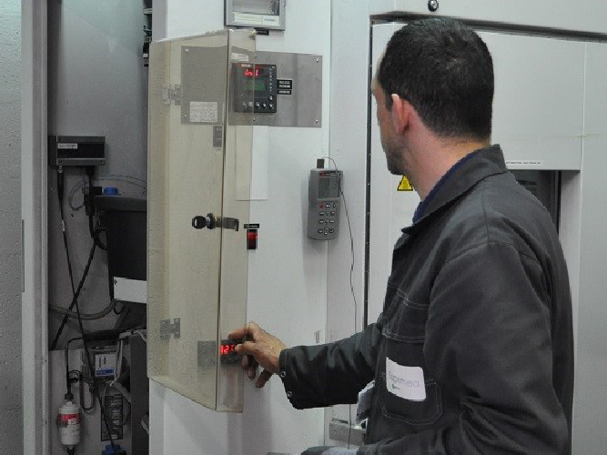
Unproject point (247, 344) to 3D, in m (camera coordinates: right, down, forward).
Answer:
(-0.14, 0.29, 2.36)

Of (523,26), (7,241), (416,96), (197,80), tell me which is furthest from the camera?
(7,241)

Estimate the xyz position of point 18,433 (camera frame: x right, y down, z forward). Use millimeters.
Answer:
(-1066, 772, 3537)

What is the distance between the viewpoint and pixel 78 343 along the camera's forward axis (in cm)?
346

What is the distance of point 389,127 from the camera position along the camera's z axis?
1.60 metres

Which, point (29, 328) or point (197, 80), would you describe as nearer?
point (197, 80)

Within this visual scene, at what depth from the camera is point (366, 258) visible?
8.81 ft

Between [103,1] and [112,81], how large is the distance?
0.95 feet

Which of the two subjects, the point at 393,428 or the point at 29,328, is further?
the point at 29,328

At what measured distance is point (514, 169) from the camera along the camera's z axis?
9.49 ft

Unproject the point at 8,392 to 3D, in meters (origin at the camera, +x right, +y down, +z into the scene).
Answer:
(-1.09, 0.61, 3.50)

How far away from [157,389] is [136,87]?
1323 millimetres

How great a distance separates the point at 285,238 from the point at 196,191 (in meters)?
0.37

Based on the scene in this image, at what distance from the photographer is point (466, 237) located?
1406mm

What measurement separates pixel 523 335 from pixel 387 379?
287 mm

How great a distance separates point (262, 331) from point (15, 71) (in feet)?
5.33

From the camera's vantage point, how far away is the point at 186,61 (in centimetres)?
244

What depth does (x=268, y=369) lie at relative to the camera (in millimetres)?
2321

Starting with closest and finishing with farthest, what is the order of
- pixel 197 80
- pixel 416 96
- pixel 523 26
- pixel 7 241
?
pixel 416 96 < pixel 197 80 < pixel 523 26 < pixel 7 241

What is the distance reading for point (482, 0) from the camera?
2722mm

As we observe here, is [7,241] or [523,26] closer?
[523,26]

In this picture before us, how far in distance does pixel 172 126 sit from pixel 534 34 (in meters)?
1.16

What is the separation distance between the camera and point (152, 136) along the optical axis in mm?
2641
